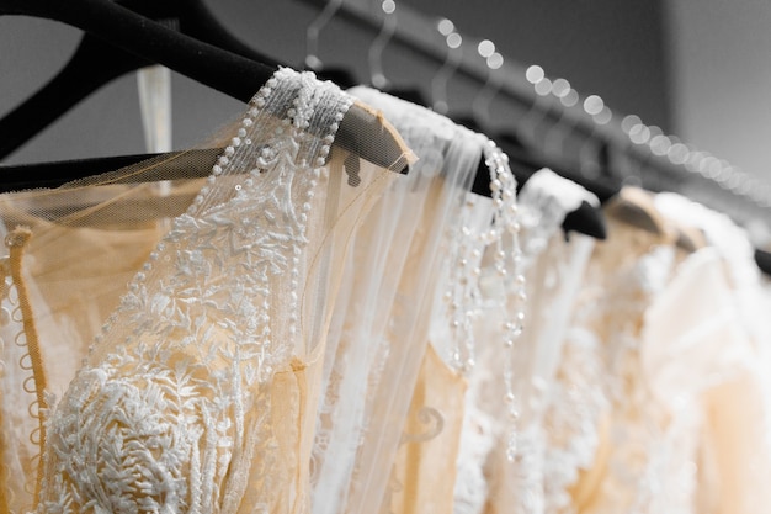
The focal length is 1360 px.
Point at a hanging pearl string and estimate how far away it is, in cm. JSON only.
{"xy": [505, 275], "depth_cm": 100.6}
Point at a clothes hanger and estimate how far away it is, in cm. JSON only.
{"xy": [521, 153], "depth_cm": 121.5}
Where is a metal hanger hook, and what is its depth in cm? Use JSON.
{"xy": [446, 65], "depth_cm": 135.2}
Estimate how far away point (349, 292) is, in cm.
97.6
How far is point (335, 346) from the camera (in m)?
0.958
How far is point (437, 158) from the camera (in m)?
0.980
